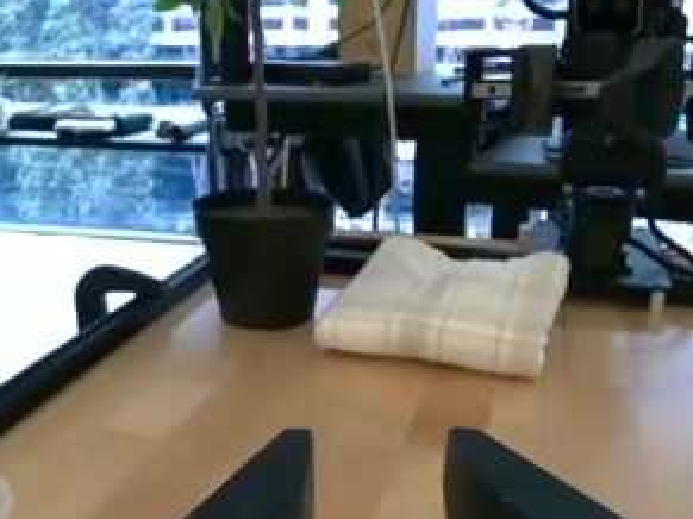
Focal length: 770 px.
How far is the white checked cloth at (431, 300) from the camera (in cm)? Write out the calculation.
Physical span ≈ 16.1 cm
Opposite edges: (345, 290), (555, 316)
Apparent span = sqrt((555 - 345)^2 + (316 - 290)^2) = 212 px
Depth = focal length * physical span / apparent span = 770 * 16.1 / 212 = 58.5 cm
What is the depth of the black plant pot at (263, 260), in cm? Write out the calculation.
Physical span ≈ 9.5 cm
Opposite edges: (208, 259), (325, 259)
Apparent span = 325 - 208 = 117 px
Depth = focal length * physical span / apparent span = 770 * 9.5 / 117 = 62.5 cm
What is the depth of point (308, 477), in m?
0.091
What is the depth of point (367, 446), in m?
0.469
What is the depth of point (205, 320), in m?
0.665
